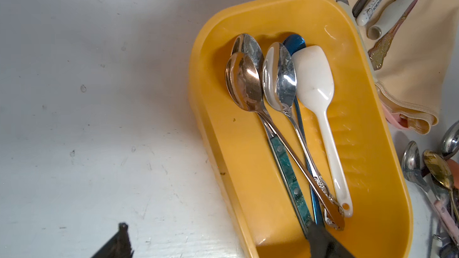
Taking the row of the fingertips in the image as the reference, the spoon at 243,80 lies above it.
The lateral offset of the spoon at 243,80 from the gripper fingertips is 2.2 cm to the right.
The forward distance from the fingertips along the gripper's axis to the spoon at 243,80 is 12.1 cm.
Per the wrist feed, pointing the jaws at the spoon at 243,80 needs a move up.
